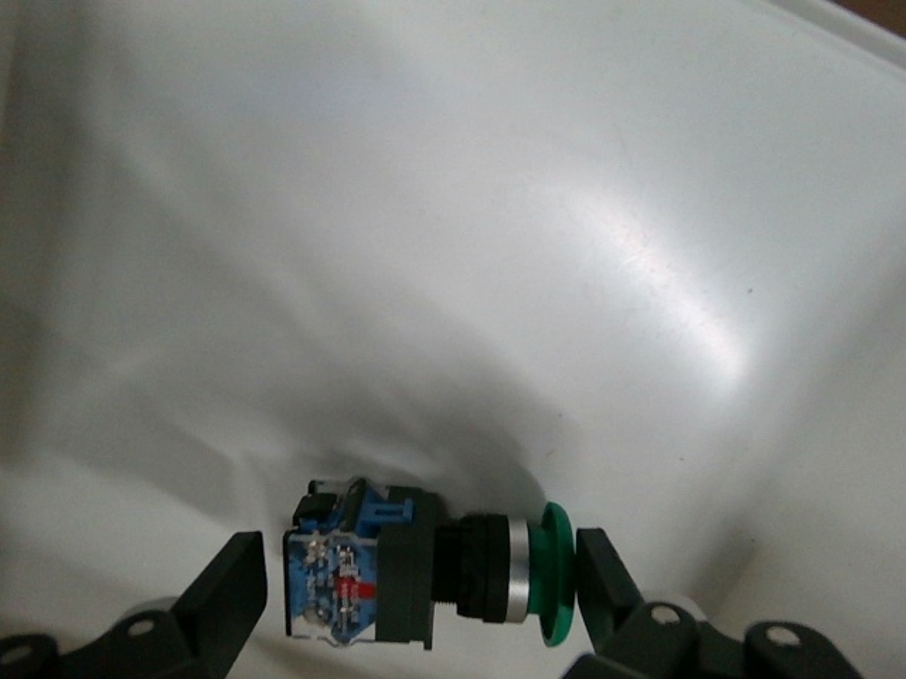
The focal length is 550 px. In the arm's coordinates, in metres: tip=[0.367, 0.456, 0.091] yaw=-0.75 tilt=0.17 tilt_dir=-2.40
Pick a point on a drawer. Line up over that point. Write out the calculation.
Drawer: at (453, 255)
Going straight down, the gripper lands at: (420, 541)
Offset right in the image: about 0.011 m
Offset up in the image: about 0.084 m
Image right, in the arm's axes = (cos(yaw), sin(yaw)) = (cos(-0.75), sin(-0.75)) = (0.732, -0.682)
Image up, in the arm's axes = (-sin(yaw), cos(yaw)) = (0.682, 0.732)
Move = offset right * image right + offset up * image up = 0.011 * (0.732, -0.682) + 0.084 * (0.682, 0.732) = (0.065, 0.054) m
Goal = tip + move = (0.367, 0.456) + (0.065, 0.054) = (0.432, 0.510) m
Distance to move = sqrt(0.065^2 + 0.054^2) = 0.085 m
Lined up before moving (within 0.02 m)? 0.085 >= 0.02, so no
